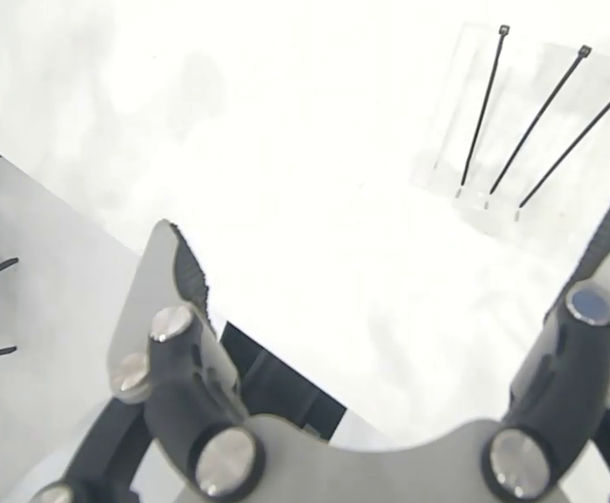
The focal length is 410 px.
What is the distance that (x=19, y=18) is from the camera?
42.5 cm

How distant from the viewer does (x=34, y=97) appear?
1.466 ft

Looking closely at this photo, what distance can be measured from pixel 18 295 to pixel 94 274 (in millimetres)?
647

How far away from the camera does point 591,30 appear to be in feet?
0.54

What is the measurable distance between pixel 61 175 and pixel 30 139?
5.8 cm

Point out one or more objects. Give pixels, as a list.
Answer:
- clear sheet (449,115)

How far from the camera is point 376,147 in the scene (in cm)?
25.5

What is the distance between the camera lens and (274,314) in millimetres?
347

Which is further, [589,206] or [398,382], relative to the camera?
[398,382]

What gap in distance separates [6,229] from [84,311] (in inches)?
22.12

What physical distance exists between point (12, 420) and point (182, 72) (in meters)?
3.09

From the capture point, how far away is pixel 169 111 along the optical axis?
0.35 meters

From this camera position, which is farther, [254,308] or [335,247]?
[254,308]

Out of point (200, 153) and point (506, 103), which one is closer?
point (506, 103)

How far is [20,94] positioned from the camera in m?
0.46

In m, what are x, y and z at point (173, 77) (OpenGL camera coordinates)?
(-0.107, 0.152, -0.339)

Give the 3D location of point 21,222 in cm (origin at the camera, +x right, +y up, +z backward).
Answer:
(-122.9, 15.7, -201.1)

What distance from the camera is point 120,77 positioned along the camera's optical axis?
0.37m
